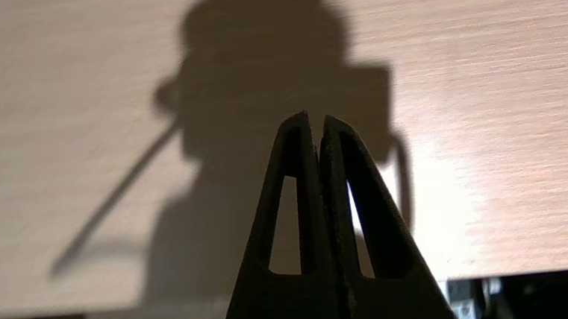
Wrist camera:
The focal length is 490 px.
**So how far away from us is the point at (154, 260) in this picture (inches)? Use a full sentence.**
The point at (154, 260) lies at roughly 11.5 inches from the camera.

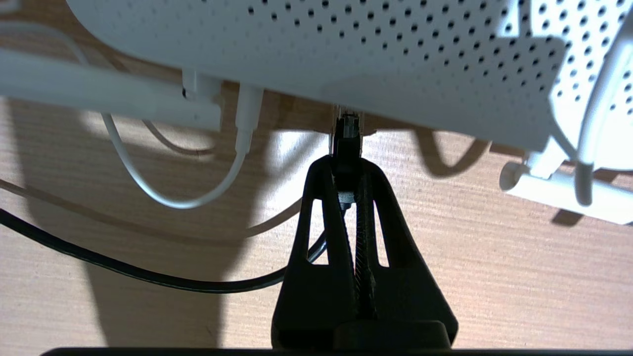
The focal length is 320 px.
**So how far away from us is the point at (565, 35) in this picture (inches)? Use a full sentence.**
The point at (565, 35) lies at roughly 3.4 inches from the camera.

